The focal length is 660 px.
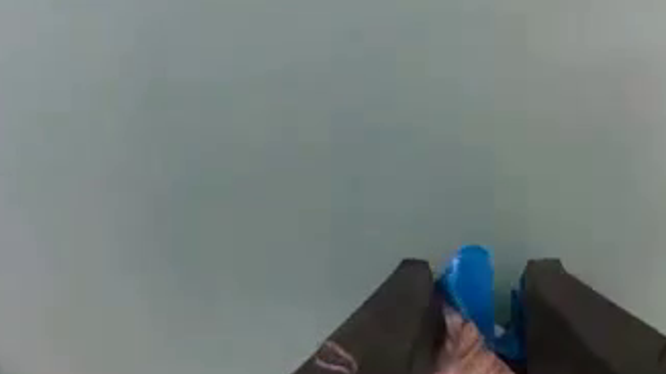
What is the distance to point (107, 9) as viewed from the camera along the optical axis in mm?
111

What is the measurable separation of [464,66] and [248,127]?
3.8cm

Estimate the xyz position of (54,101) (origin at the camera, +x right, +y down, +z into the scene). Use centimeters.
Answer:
(-4.5, -1.4, 11.6)

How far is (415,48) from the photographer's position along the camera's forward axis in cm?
11.1

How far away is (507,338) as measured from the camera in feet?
0.343

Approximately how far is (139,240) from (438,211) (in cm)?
5.3

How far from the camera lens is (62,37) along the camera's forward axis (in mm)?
113

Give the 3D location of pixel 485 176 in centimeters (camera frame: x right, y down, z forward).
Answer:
(2.7, -0.2, 11.7)

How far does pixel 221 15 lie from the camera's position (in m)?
0.111

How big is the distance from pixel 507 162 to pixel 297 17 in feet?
0.144

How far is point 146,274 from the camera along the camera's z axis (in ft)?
0.406

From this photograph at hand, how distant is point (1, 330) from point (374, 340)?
8.2 centimetres

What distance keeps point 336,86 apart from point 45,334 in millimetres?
69

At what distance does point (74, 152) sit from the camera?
0.118 m

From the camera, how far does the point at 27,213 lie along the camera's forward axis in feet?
0.398

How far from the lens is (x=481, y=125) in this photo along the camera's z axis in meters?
0.114

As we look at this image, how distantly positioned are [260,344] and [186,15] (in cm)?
6.0

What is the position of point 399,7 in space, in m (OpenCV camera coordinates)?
(0.011, -0.030, 0.109)
